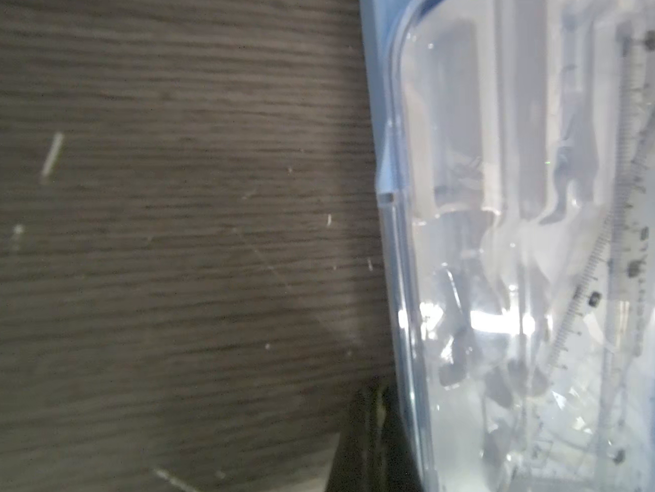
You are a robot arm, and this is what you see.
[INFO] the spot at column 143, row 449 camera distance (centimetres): 9.1
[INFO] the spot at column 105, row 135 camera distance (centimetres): 7.3
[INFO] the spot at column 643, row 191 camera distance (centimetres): 8.3
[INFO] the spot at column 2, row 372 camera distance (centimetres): 8.1
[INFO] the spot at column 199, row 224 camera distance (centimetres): 8.0
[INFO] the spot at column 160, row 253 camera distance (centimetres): 8.0
